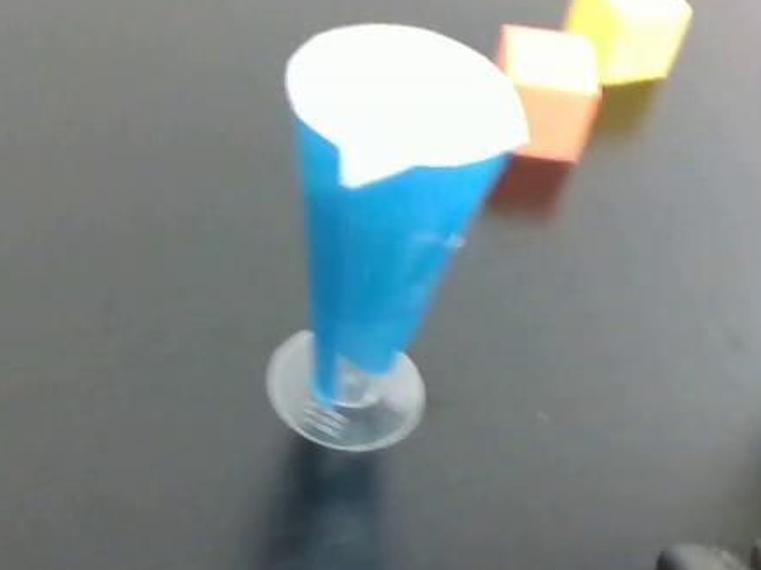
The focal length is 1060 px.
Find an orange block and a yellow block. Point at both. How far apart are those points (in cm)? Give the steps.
Orange block: pixel (550, 67), depth ≈ 43.0 cm
Yellow block: pixel (636, 18), depth ≈ 46.6 cm
Offset in the image plane ≈ 5.4 cm
Depth offset = 46.6 - 43.0 = 3.6 cm
Straight-line distance = √(offset in the image plane² + depth offset²) = √(5.4² + 3.6²) = 6.5 cm
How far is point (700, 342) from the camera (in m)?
0.394
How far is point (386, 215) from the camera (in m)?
0.259
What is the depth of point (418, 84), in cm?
26.0
